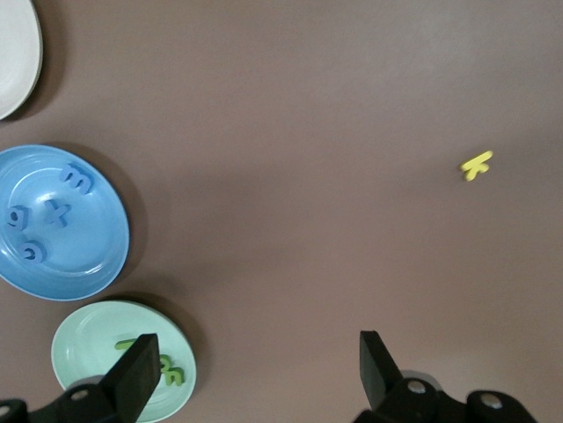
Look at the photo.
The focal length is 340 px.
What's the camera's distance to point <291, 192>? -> Approximately 41.0cm.
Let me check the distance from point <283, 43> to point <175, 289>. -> ~33.0cm
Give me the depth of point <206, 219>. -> I'd estimate 42.4cm.
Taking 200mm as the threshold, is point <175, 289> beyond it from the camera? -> yes
